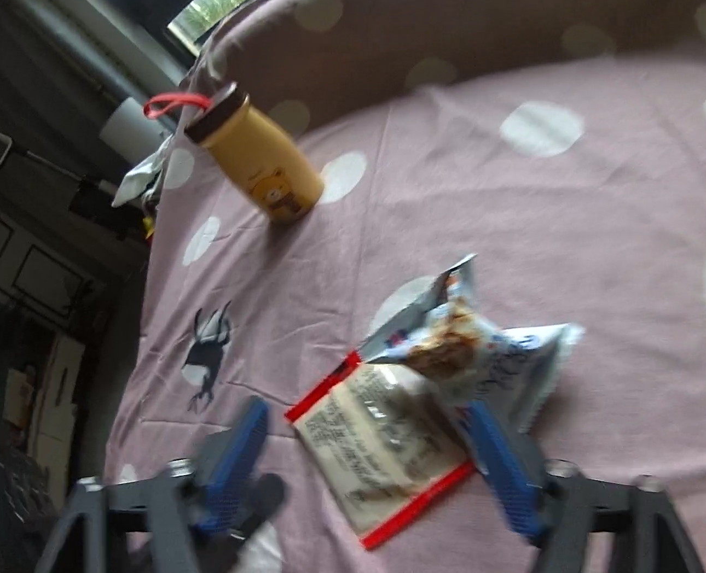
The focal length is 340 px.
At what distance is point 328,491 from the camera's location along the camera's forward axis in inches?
6.51

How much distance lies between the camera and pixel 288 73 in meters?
0.399

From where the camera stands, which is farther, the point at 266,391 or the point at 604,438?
the point at 266,391

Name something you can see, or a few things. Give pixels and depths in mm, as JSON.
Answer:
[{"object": "red-edged packet", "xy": [377, 441], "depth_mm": 159}, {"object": "silver packet", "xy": [459, 343], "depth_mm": 128}]

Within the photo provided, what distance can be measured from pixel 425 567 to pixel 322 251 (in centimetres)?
23.1

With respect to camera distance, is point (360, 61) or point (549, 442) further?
point (360, 61)

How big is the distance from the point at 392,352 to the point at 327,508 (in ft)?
0.325

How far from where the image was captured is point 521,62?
0.906 ft

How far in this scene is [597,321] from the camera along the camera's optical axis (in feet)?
0.447

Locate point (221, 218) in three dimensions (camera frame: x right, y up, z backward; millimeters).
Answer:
(-166, 87, -400)

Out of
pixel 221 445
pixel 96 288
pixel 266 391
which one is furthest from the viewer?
pixel 96 288

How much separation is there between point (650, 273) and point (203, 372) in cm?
33.7

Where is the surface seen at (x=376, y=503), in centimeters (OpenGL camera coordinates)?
(1.1, -11.0, -14.6)

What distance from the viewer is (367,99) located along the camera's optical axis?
375 millimetres

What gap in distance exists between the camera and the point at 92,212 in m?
0.942

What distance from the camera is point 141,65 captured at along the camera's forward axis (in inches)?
32.65

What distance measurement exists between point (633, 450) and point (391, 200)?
23.2 cm

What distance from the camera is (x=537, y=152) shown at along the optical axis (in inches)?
8.11
